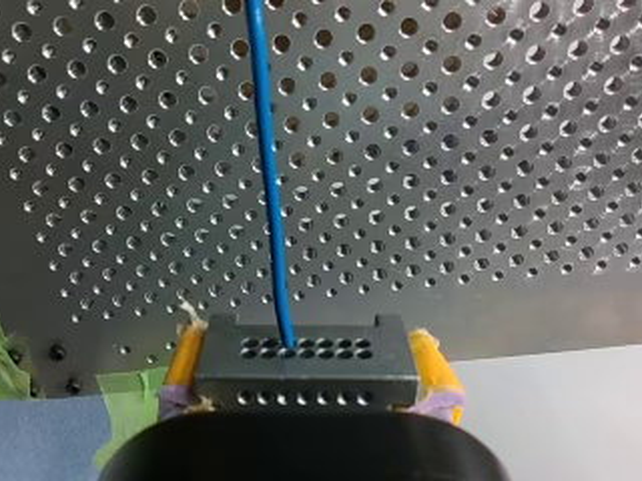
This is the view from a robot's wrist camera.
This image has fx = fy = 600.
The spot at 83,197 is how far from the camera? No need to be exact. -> 33 centimetres.
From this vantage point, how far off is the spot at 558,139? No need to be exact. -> 32 centimetres.
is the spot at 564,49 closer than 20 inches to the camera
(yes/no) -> Yes.
